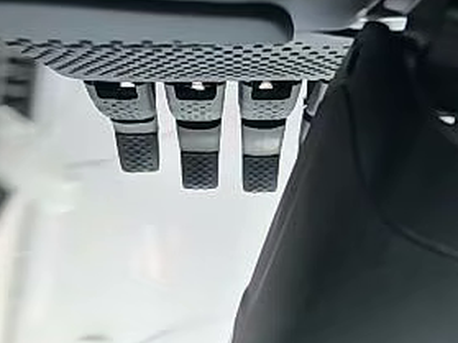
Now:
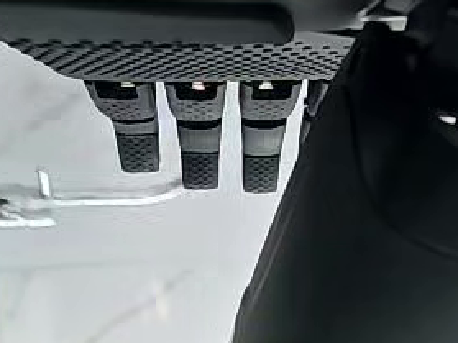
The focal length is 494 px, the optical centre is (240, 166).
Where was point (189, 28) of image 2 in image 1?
on the gripper
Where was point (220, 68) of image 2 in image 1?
on the gripper
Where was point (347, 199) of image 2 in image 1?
on the gripper
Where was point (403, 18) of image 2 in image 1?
on the gripper
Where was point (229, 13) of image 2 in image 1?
on the gripper
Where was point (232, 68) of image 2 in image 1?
on the gripper
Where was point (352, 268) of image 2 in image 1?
on the gripper
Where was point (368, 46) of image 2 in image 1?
on the gripper
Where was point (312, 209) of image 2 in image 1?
on the gripper
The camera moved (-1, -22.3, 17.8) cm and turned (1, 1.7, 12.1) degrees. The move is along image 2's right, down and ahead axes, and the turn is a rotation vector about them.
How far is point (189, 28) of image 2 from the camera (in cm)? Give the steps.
Match in image 1: it moves with the camera, so can't triangulate
Depth by eye ≈ 6.9 cm
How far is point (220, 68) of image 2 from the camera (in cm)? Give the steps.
Match in image 1: it moves with the camera, so can't triangulate
Depth by eye ≈ 10.7 cm
